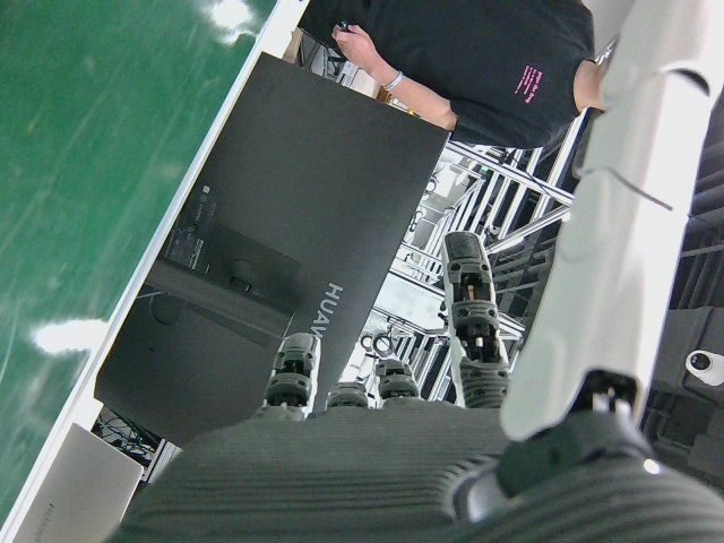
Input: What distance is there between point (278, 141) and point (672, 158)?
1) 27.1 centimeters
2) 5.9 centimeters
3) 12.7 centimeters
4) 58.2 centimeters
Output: 4) 58.2 centimeters
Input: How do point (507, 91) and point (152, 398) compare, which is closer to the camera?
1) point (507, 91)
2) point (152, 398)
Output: 2) point (152, 398)
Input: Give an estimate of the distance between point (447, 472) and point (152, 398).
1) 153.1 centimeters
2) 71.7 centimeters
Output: 2) 71.7 centimeters
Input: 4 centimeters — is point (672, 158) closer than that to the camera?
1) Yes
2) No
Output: 2) No
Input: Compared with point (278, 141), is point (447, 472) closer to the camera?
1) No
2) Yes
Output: 2) Yes
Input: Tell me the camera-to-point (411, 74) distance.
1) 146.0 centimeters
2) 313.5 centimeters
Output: 1) 146.0 centimeters
